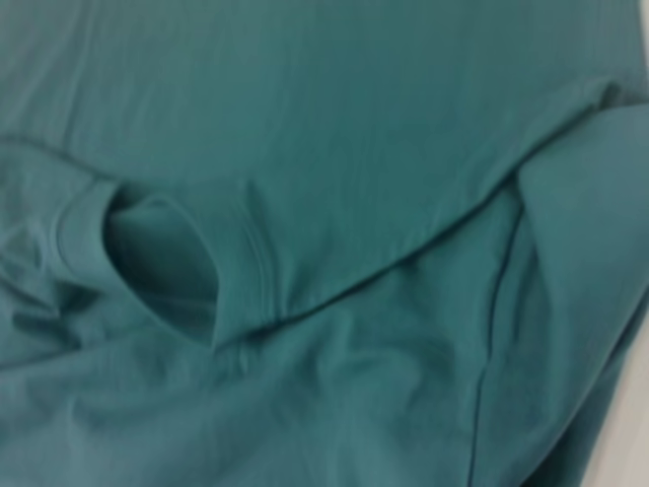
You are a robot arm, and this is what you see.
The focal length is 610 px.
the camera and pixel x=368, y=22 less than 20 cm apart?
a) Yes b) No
b) No
